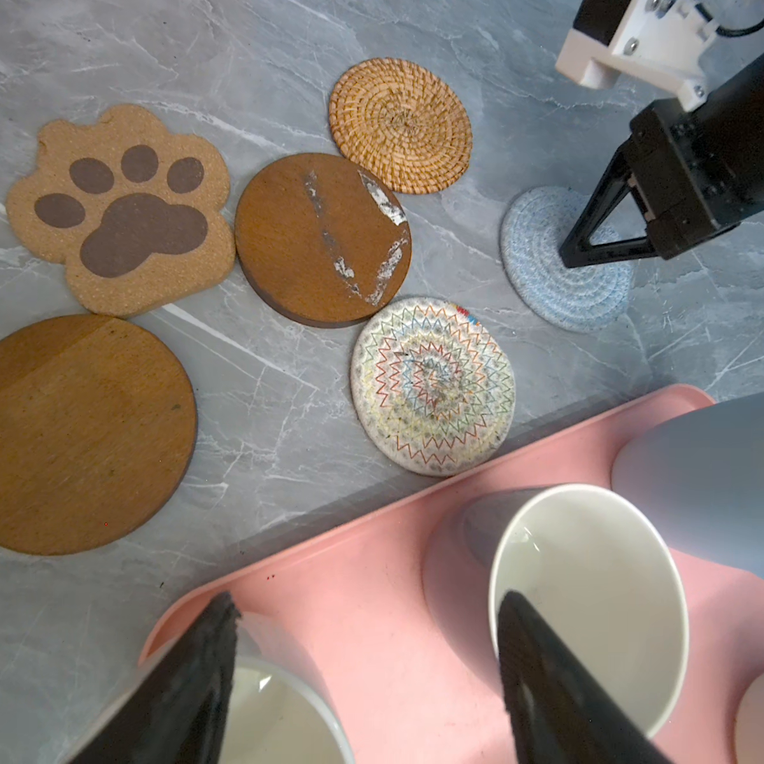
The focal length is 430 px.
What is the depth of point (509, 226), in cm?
30.9
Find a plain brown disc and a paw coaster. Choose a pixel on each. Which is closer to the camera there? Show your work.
Plain brown disc: at (67, 433), depth ≈ 20.7 cm
Paw coaster: at (118, 202), depth ≈ 24.5 cm
Depths: 20.7 < 24.5
Answer: plain brown disc
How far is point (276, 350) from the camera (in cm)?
25.1
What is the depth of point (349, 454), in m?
0.246
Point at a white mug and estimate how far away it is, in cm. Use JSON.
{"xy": [564, 545], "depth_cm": 22.2}
